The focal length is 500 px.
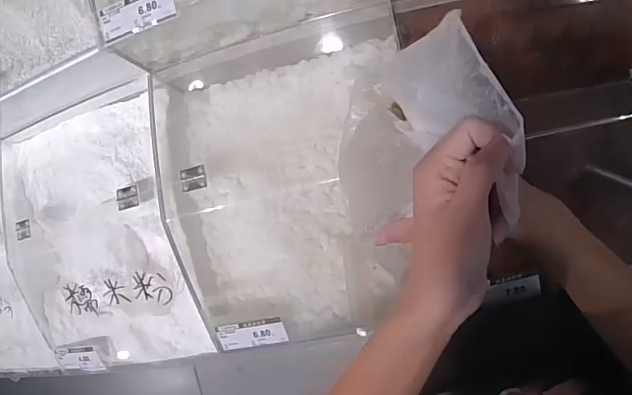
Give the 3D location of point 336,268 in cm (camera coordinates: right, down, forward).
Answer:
(2.8, 9.8, 69.0)

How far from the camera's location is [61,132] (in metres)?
0.726

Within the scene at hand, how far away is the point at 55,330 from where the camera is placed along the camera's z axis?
2.384 feet

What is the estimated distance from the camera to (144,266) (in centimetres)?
65.4

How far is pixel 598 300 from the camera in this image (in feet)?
1.151

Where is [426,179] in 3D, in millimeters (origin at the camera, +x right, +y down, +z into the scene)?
(69, -11, 304)

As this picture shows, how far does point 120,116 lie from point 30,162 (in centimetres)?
21.8

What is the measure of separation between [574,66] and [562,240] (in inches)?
12.06

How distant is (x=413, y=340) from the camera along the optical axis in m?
0.315

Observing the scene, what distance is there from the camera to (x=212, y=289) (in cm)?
71.2

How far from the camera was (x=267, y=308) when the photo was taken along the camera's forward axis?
2.289ft

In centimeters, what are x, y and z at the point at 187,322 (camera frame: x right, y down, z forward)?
(-18.3, 17.0, 66.1)

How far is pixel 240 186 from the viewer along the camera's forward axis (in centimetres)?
72.0

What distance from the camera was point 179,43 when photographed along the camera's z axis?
2.017 ft
